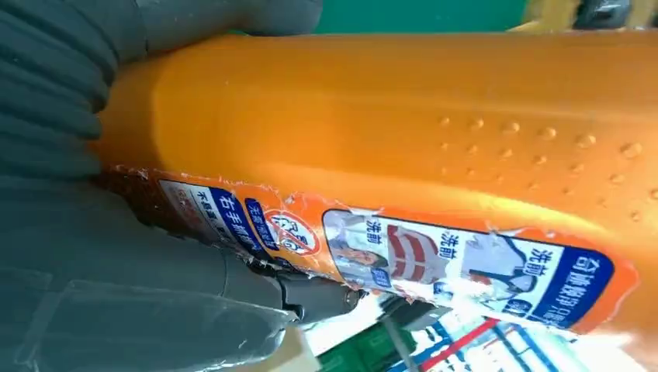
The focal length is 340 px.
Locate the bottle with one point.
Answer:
[389,115]

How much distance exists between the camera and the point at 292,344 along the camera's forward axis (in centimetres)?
63.1
